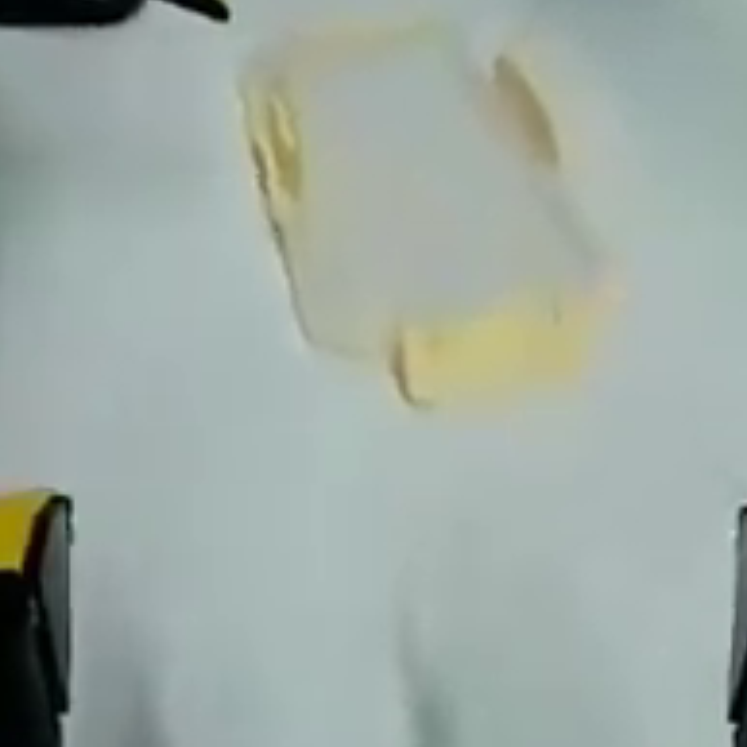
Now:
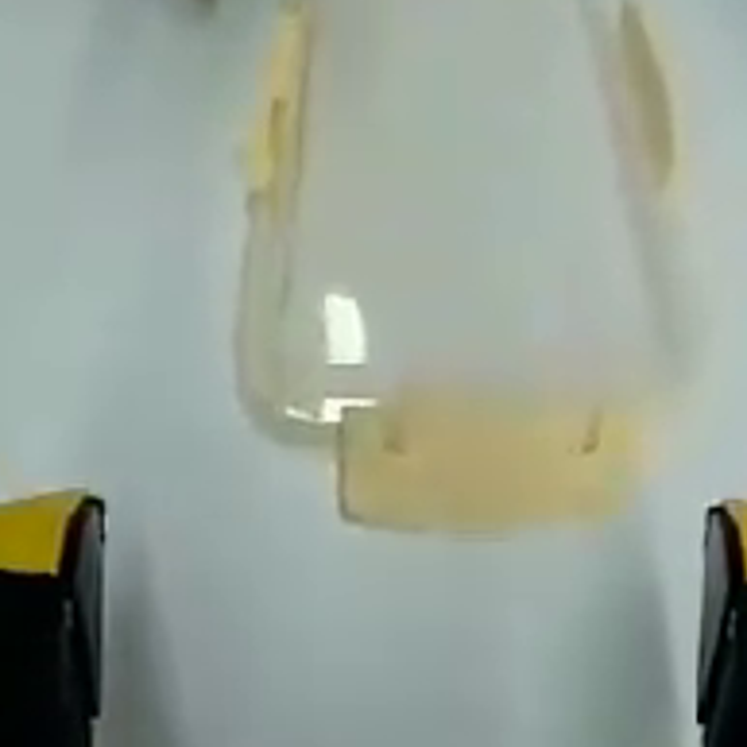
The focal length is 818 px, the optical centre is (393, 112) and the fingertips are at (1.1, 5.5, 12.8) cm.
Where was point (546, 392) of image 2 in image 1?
[516, 311]
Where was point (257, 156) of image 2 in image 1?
[274, 196]
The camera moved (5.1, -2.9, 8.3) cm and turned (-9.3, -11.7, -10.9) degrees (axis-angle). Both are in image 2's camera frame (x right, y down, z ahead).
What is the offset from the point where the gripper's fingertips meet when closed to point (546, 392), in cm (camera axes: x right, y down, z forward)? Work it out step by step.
Match in image 1: (516, 311)
Lens distortion: noticeable, but triangulation still works here
With the camera's turn undone = (516, 311) rotated by (9.3, 11.7, 10.9) degrees = (659, 217)
Shift in y = 217 - 392 = -175 px
Pixels from centre = 217 - 112 = 105 px
Depth = (focal length * move down - pixels from centre * move ahead) / shift = (818 * (-2.9) - 105 * 8.3) / (-175) = (-2372.2 - 871.5) / (-175) = -3243.7 / (-175) = 18.5 cm
Right of the camera ~ 3.6 cm
Down from the camera ~ 6.7 cm
Offset = (right, down, depth) - fingertips = (3.6, 6.7, 18.5) - (1.1, 5.5, 12.8) = (2.5, 1.2, 5.7) cm
Between the fingers? no
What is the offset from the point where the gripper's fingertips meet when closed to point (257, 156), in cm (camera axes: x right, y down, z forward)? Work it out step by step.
Match in image 1: (274, 196)
Lens distortion: small
With the camera's turn undone = (274, 196) rotated by (9.3, 11.7, 10.9) degrees = (440, 55)
Shift in x = 440 - 257 = 183 px
Pixels from centre = 440 - 393 = 47 px
Depth = (focal length * move right - pixels from centre * move ahead) / shift = (818 * 5.1 - 47 * 8.3) / 183 = (4171.8 - 390.1) / 183 = 3781.7 / 183 = 20.7 cm
Right of the camera = (x - centre x) * depth / focal length = (257 - 393) * 20.7 / 818 = -3.4 cm
Down from the camera = (y - centre y) * depth / focal length = (156 - 112) * 20.7 / 818 = 1.1 cm
Offset = (right, down, depth) - fingertips = (-3.4, 1.1, 20.7) - (1.1, 5.5, 12.8) = (-4.5, -4.4, 7.9) cm
Between the fingers? no
